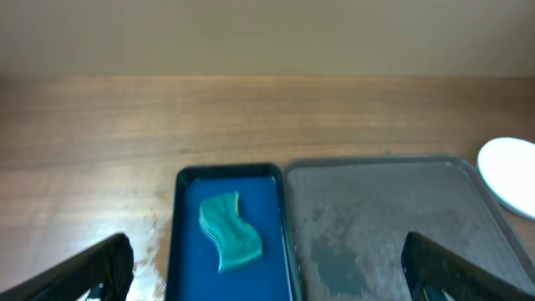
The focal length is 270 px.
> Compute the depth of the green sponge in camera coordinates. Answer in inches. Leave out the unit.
16.8
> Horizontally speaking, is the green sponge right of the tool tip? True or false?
False
